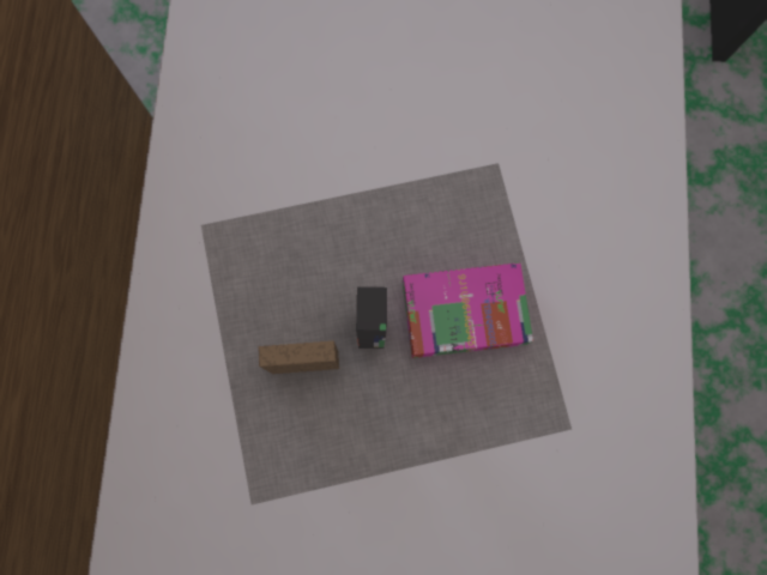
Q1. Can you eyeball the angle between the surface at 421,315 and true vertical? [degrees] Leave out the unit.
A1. 90

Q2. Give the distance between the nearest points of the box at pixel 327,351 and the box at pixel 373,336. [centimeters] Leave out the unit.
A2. 2

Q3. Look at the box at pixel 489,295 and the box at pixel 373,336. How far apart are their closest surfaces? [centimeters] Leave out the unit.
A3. 2

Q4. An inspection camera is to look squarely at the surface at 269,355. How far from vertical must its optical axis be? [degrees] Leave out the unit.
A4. 0

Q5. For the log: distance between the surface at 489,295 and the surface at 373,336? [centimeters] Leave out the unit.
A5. 14

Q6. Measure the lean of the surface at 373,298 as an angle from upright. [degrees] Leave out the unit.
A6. 90

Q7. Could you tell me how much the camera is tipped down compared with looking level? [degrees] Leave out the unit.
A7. 78

